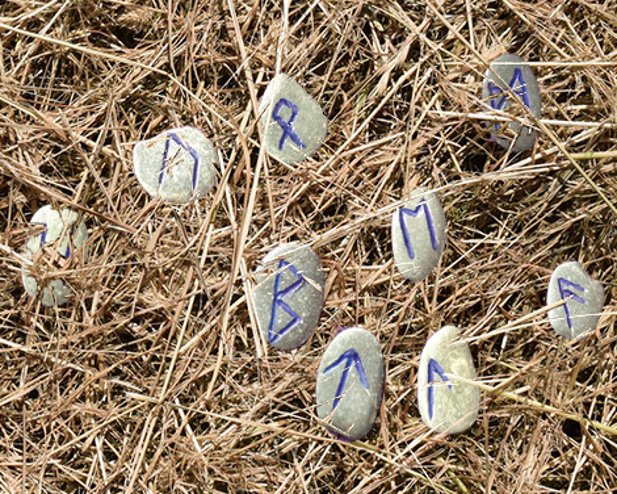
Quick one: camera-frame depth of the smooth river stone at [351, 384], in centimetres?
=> 33.7 cm.
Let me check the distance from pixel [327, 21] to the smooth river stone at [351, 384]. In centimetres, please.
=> 11.3 cm.
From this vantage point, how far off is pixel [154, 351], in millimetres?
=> 337 mm.
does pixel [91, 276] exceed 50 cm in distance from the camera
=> Nope.
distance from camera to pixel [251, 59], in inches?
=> 13.4 in.
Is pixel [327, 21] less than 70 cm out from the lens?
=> Yep.
